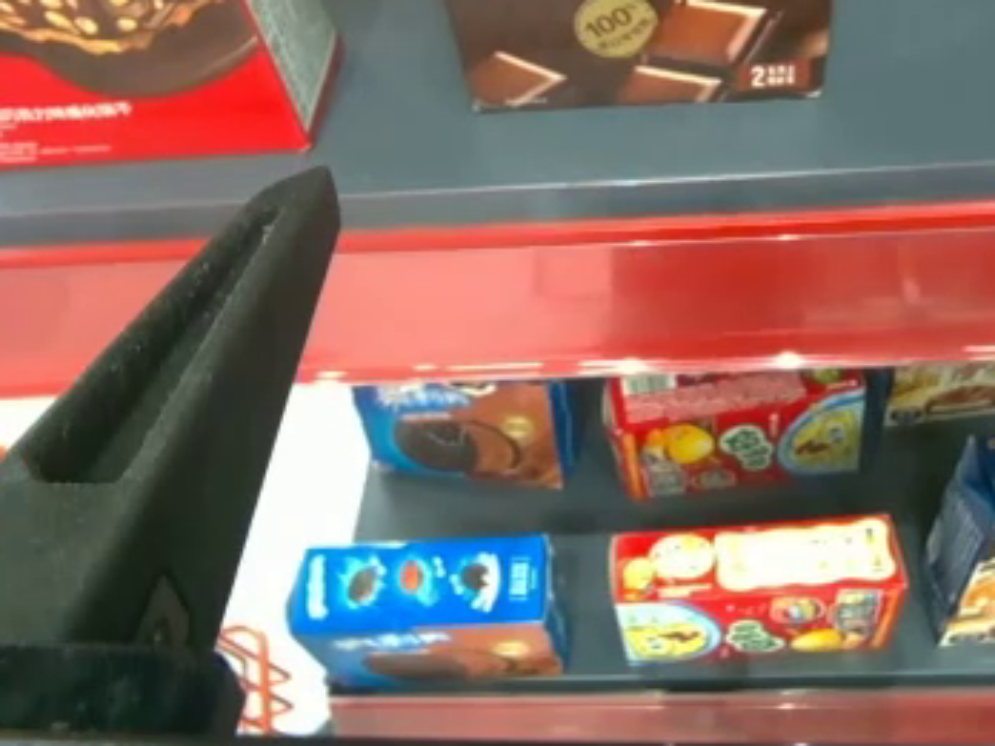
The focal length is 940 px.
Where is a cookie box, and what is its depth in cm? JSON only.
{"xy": [424, 610], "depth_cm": 47.9}
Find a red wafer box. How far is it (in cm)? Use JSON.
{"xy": [727, 593], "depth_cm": 47.7}
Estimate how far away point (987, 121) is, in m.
0.222
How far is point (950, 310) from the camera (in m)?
0.219
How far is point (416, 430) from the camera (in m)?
0.592
